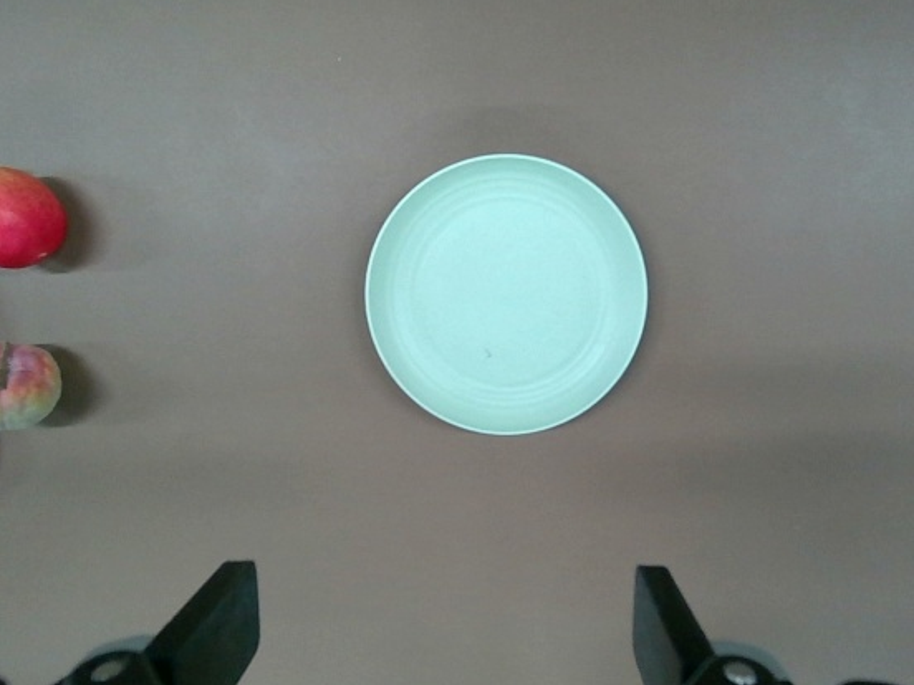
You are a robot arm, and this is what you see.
How far apart are the apple at pixel (10, 219) and the green plate at pixel (507, 292) in real space, point to point? A rough figure will do.
39cm
With the gripper opened to 50cm, will the green plate fit between the fingers? Yes or no?
yes
